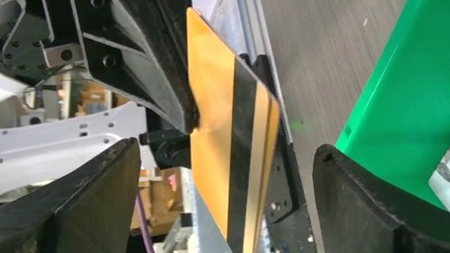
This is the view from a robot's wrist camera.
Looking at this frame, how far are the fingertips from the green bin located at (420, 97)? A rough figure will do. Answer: 12 centimetres
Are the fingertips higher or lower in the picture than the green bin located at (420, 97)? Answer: lower
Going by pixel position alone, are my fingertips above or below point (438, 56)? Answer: below
